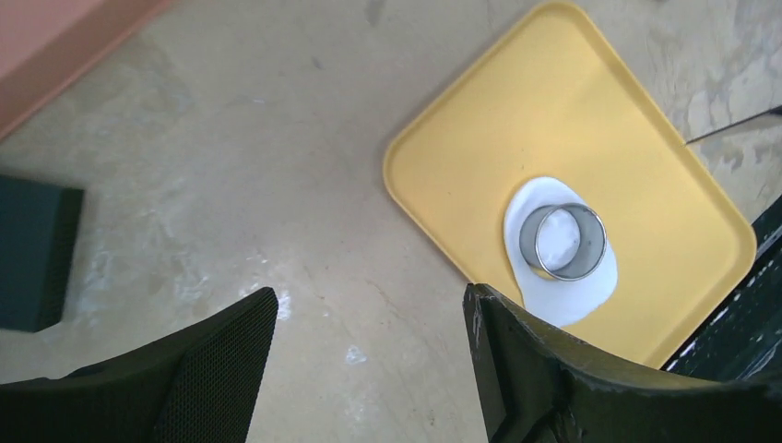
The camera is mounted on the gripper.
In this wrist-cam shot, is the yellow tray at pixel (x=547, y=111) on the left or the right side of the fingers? right
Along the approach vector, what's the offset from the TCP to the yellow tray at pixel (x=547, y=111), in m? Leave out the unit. 0.212
